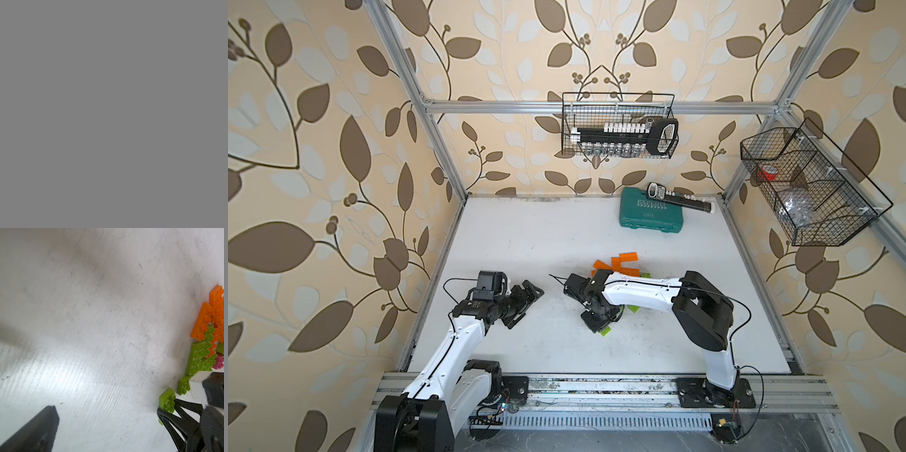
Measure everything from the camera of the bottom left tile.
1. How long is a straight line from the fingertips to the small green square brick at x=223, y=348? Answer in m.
0.375 meters
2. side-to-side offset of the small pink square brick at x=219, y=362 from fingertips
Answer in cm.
Right 22.3 centimeters
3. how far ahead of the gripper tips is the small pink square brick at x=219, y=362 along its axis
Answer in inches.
9.4 inches
